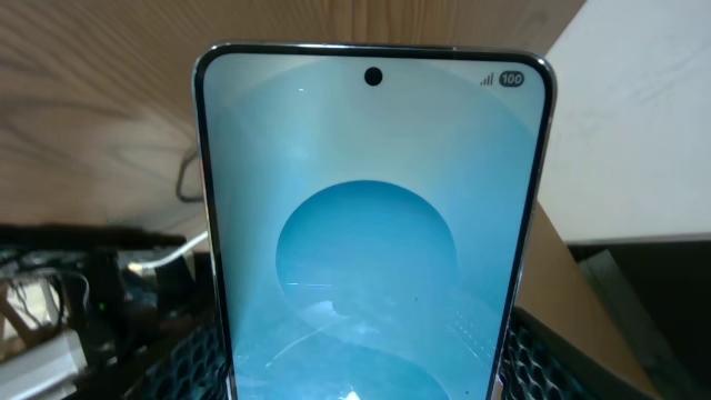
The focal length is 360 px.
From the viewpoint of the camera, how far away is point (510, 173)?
7.6 centimetres

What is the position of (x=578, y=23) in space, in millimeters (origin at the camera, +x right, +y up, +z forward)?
(331, 266, 538)

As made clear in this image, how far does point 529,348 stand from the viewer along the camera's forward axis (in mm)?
77

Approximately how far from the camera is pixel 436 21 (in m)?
0.371

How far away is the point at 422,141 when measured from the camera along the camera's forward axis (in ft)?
0.245

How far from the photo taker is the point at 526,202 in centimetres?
7.7

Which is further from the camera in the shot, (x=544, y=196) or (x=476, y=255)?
(x=544, y=196)

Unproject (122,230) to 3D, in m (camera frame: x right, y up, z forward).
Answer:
(-0.342, -0.043, 0.519)

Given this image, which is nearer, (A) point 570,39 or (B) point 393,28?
(B) point 393,28

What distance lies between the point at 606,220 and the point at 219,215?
0.826 metres

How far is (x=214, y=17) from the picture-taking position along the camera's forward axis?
9.52 inches

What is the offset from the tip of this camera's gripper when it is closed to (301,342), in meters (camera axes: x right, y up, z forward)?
(-0.014, -0.002, -0.003)

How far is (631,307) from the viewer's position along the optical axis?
0.885 m

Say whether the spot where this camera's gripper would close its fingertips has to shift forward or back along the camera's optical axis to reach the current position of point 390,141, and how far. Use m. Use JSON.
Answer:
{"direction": "back", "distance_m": 0.020}

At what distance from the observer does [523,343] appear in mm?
79

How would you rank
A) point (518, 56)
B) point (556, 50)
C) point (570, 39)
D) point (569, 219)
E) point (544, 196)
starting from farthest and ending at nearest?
point (544, 196) → point (569, 219) → point (556, 50) → point (570, 39) → point (518, 56)

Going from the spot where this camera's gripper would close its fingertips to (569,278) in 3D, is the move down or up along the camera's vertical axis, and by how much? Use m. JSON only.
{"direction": "down", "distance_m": 0.161}

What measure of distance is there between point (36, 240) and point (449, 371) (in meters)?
0.494

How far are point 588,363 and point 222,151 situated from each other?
0.082 metres

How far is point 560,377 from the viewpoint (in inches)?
2.55

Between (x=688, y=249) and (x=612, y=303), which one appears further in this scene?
(x=612, y=303)

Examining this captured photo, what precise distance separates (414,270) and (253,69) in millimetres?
56

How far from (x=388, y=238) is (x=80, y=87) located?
0.271 m

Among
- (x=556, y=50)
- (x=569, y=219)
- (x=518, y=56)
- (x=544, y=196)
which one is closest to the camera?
(x=518, y=56)

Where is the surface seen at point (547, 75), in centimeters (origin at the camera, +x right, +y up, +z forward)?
(3.6, 2.4, 6.9)

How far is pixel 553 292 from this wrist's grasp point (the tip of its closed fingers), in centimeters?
96.3

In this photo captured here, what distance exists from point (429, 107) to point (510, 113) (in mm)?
16
